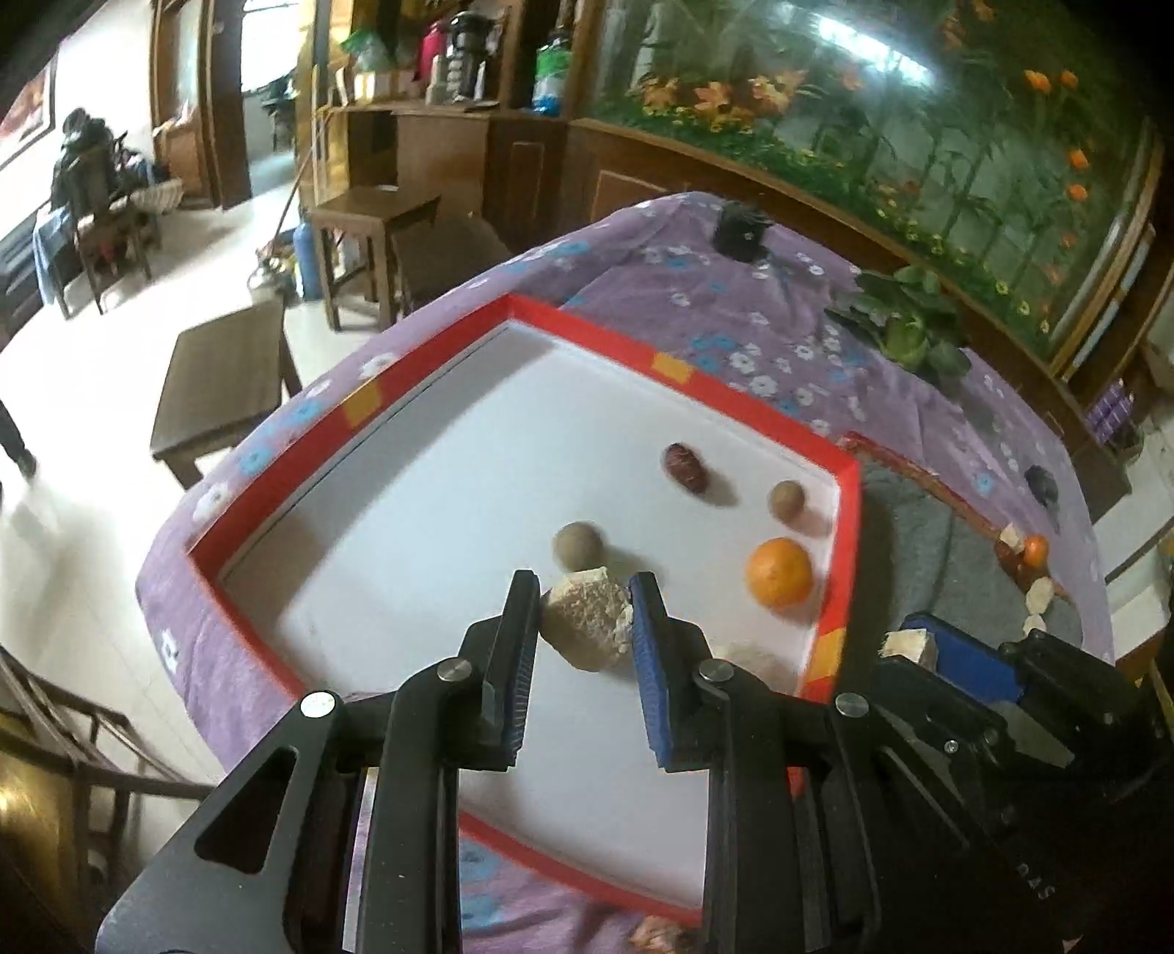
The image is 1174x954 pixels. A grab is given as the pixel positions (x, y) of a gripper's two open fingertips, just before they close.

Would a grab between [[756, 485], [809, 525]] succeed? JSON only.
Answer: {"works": true}

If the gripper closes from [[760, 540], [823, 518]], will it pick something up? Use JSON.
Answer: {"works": false, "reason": "slips"}

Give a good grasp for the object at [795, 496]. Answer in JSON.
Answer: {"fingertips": [[768, 477], [792, 544]]}

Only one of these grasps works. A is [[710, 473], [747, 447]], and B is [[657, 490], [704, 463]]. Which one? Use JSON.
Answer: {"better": "B", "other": "misses"}

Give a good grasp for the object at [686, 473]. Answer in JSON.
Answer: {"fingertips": [[649, 500], [711, 454]]}

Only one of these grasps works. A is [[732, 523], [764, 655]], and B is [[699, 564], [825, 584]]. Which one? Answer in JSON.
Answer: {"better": "A", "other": "blocked"}

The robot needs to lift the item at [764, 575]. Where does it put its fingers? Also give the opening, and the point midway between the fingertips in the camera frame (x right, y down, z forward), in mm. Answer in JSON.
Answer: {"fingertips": [[753, 537], [780, 637]], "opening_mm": 55, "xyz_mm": [90, 51, 202]}

